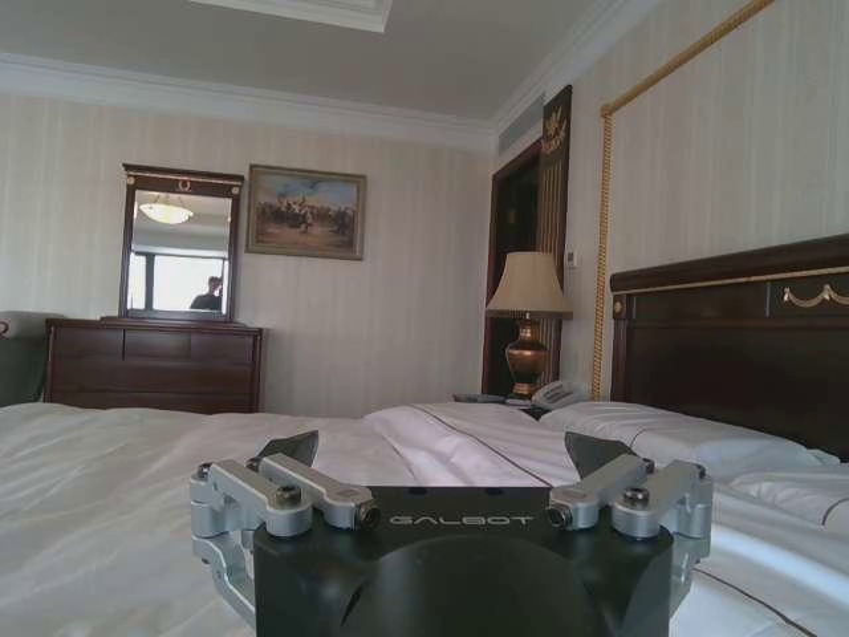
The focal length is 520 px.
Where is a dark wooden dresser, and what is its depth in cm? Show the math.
Pixel: (199, 368)
Edges: (49, 360), (259, 370)
Apparent size = sqrt((259 - 49)**2 + (370 - 360)**2) = 210 px
Real size ~ 113.7 cm
Depth = focal length * real size / apparent size = 520 * 113.7 / 210 = 281.5 cm
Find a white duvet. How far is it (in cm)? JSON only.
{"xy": [96, 544], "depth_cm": 65.6}
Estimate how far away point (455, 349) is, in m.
3.882
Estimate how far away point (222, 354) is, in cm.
305.9
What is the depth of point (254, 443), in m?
1.230
